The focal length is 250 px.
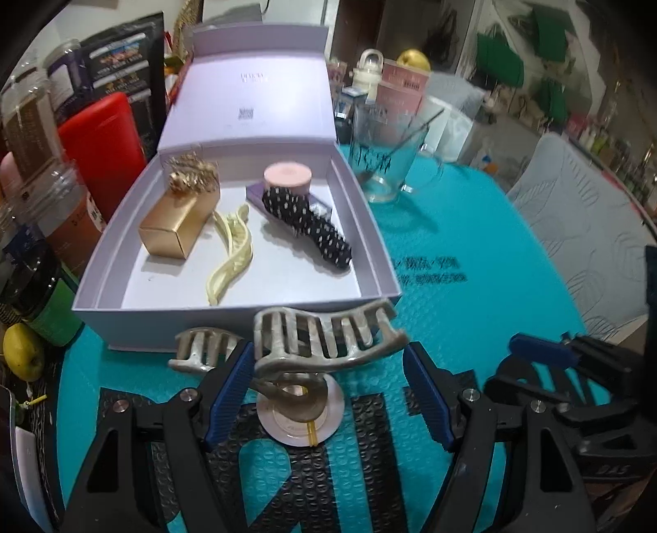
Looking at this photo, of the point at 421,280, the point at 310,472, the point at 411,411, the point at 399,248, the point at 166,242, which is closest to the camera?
the point at 310,472

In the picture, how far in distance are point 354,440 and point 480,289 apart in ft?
0.646

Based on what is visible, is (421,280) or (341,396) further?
(421,280)

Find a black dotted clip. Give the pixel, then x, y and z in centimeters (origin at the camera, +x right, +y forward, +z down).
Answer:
[308, 226], at (-1.6, 21.1, -4.4)

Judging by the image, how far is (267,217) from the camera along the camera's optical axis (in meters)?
0.251

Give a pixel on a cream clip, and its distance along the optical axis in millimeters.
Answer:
(232, 258), 188 millimeters

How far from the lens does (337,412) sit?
0.140m

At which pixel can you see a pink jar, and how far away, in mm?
(288, 176), 239 mm

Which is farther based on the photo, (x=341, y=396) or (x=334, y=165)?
(x=334, y=165)

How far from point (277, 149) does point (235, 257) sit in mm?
156

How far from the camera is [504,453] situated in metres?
0.130

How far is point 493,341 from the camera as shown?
197 millimetres

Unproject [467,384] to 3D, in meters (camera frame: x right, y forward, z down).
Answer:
(0.115, 0.169, 0.088)

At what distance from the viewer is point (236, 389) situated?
8.6cm

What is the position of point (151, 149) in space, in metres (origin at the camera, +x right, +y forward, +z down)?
(-0.270, 0.281, -0.197)

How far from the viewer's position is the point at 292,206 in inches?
8.38

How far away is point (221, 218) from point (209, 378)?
0.561 feet

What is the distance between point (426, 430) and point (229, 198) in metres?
0.296

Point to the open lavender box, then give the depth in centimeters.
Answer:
(372, 234), 18.7 centimeters

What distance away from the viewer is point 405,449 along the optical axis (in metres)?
0.137

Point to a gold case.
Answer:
[177, 226]

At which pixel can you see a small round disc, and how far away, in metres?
(300, 427), 0.132 metres

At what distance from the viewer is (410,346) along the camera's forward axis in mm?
106
